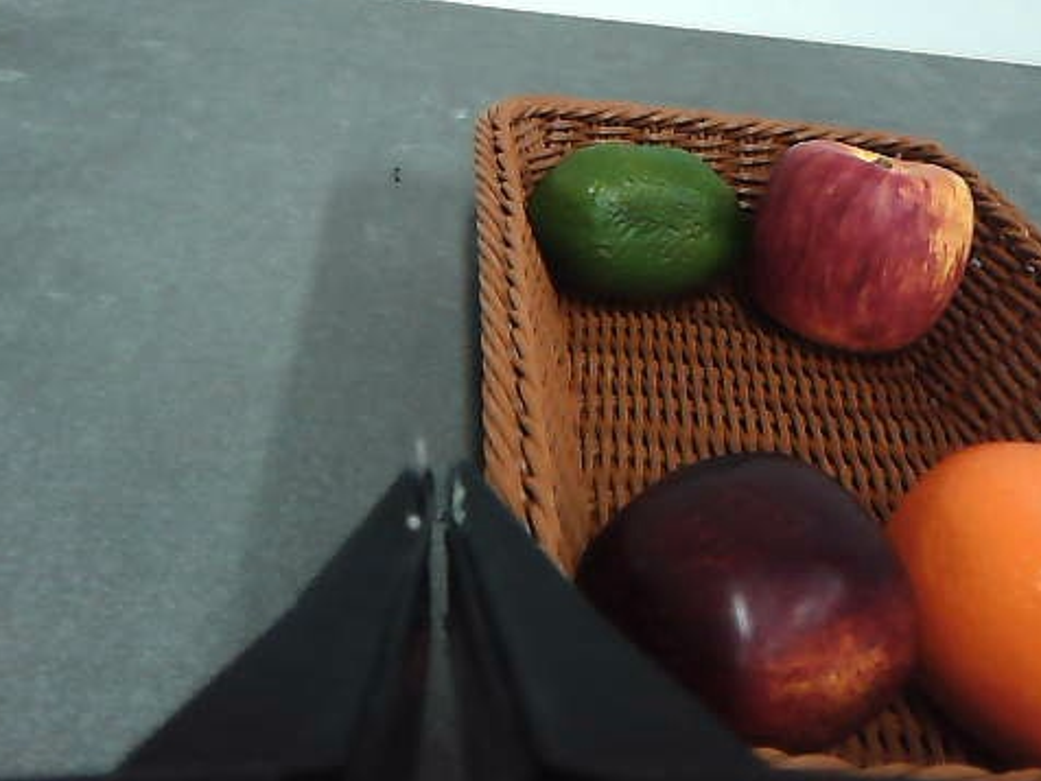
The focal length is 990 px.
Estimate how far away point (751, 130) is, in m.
0.41
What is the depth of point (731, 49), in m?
0.70
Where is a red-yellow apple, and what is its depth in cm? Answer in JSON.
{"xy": [860, 241], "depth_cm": 32.9}
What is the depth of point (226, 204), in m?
0.43
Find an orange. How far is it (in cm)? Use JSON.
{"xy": [1022, 587], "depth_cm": 20.8}
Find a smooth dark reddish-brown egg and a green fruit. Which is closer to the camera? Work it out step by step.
Smooth dark reddish-brown egg: at (749, 598), depth: about 19.4 cm
Green fruit: at (637, 219), depth: about 34.9 cm
Compare the depths: 19.4 < 34.9
Closer to the camera: smooth dark reddish-brown egg
